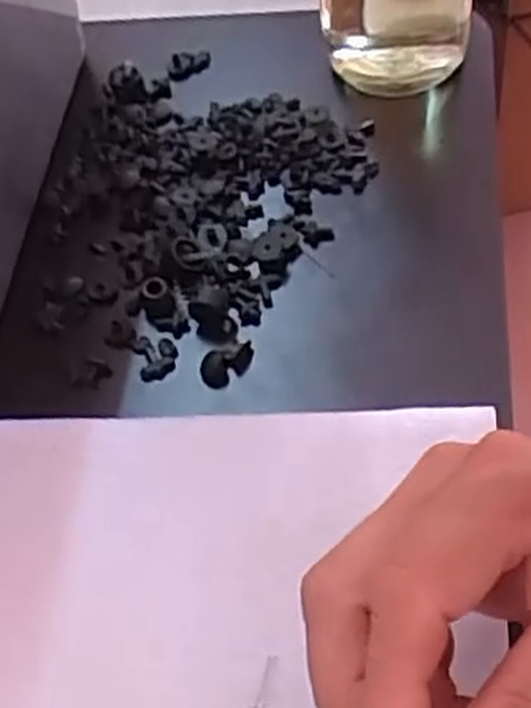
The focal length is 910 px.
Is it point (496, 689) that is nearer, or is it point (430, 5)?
point (496, 689)

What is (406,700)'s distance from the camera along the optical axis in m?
0.201

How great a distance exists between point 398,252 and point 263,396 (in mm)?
95

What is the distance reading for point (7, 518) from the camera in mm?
354

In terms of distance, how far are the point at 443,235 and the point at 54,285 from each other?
0.583ft

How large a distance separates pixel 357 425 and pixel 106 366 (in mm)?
117

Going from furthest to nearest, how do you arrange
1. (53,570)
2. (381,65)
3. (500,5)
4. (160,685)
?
(500,5), (381,65), (53,570), (160,685)

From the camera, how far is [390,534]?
0.750 feet

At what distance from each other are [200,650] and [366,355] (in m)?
0.144

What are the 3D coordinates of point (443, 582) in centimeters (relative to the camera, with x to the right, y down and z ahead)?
(4.2, 5.3, 20.8)

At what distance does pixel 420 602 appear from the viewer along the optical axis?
0.206m

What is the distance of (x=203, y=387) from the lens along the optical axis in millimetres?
389

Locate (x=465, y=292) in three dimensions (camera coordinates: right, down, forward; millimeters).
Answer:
(88, -27, 402)

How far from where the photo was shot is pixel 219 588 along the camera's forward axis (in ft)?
1.052

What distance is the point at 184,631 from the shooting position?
0.315 m

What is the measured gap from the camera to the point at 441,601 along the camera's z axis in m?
0.206

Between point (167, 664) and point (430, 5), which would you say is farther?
point (430, 5)

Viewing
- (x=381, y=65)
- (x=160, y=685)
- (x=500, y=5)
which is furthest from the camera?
(x=500, y=5)

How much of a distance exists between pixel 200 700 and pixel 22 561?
0.297ft

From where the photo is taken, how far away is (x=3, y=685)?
0.318 meters

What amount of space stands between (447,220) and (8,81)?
209 mm

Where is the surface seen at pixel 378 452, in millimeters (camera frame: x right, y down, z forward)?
(42, 37, 338)

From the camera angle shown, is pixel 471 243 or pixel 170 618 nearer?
pixel 170 618
